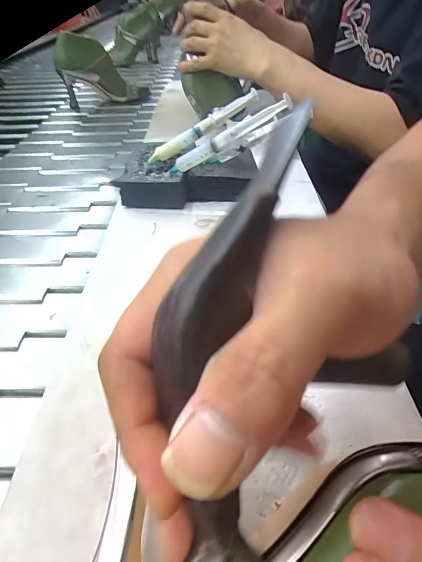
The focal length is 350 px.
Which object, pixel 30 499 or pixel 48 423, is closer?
pixel 30 499

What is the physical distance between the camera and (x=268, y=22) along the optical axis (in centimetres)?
63.8

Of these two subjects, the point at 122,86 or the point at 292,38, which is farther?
the point at 122,86

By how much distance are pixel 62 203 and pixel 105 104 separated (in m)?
0.564

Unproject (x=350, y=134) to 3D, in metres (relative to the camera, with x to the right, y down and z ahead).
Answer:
(0.213, -0.224, 0.529)

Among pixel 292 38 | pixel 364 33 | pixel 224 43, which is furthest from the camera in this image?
pixel 292 38

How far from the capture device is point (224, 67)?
22.16 inches

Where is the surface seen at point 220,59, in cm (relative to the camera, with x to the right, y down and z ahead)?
(1.5, -35.7, 56.0)

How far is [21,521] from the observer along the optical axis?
183 millimetres

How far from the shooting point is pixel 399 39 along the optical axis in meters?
0.564

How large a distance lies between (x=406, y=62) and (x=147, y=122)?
548 millimetres

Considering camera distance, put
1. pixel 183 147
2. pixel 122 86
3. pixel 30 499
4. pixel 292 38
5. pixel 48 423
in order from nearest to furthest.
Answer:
pixel 30 499
pixel 48 423
pixel 183 147
pixel 292 38
pixel 122 86

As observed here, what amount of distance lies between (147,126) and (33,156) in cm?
25.7

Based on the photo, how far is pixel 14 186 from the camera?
595mm

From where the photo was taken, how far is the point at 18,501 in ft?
0.624

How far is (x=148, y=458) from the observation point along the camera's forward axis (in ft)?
0.338

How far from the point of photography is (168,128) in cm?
76.0

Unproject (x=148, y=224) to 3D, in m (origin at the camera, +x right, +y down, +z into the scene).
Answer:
(-0.071, -0.063, 0.392)

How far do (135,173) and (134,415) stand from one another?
35.4cm

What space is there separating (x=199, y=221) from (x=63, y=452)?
0.859 ft

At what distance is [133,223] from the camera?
0.399 meters

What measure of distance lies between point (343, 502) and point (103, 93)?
1.079 m

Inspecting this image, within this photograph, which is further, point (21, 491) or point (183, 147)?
point (183, 147)
